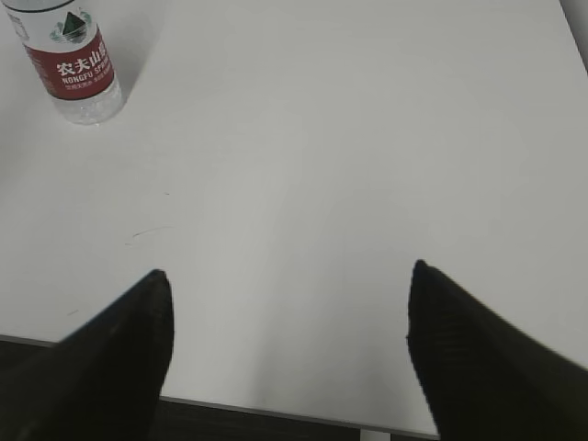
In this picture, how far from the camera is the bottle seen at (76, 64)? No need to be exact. The depth is 39 cm.
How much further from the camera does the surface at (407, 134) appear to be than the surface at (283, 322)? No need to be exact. Around 12 cm deeper.
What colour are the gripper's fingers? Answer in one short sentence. The gripper's fingers are black.
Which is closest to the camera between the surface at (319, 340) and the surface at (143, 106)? The surface at (319, 340).
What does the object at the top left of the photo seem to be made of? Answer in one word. Plastic
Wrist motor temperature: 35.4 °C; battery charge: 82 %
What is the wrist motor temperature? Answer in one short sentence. The wrist motor temperature is 35.4 °C.
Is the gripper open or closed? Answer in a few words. It is open.
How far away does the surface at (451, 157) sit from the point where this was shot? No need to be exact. 44 cm from the camera.
